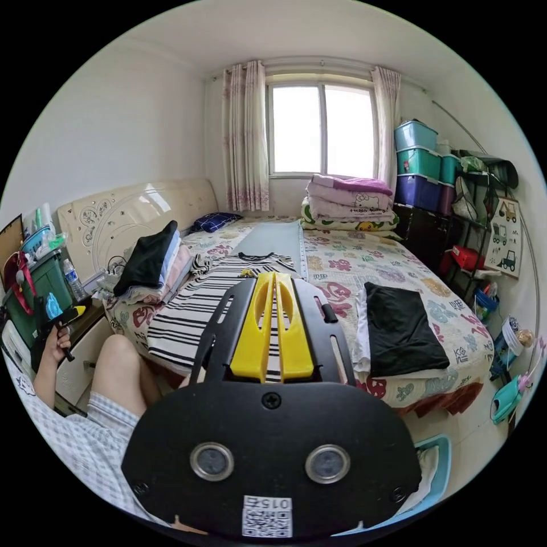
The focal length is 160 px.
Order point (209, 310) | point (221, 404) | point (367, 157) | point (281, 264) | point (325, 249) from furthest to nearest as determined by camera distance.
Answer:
point (367, 157) → point (325, 249) → point (281, 264) → point (209, 310) → point (221, 404)

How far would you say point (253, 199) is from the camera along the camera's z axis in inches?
100.82

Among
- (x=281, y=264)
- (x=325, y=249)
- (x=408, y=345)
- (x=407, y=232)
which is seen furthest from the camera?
(x=407, y=232)

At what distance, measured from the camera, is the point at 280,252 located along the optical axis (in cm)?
133.6

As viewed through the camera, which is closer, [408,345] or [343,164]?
[408,345]

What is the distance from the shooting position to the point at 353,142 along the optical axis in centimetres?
204.3

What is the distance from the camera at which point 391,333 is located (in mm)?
557

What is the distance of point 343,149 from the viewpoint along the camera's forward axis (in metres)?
2.164

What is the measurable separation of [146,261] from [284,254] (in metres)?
0.985

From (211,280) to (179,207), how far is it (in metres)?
1.775

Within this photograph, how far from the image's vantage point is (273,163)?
98.40 inches

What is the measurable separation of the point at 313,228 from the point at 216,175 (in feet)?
6.971

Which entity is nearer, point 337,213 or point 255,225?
point 337,213

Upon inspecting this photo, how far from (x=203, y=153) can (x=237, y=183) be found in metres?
1.049

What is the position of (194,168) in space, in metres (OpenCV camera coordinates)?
(-1.405, -1.959, 2.255)

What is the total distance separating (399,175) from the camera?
5.647ft

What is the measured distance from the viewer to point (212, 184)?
265.2 cm

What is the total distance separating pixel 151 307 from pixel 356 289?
1.223 m

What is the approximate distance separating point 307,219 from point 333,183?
1.729 ft

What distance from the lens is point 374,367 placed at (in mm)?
450

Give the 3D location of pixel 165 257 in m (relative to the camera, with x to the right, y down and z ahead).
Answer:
(-0.609, -0.119, 0.780)

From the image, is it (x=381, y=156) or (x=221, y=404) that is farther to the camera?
(x=381, y=156)

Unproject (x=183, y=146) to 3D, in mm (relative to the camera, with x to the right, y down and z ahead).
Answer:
(-1508, -2221, 1886)
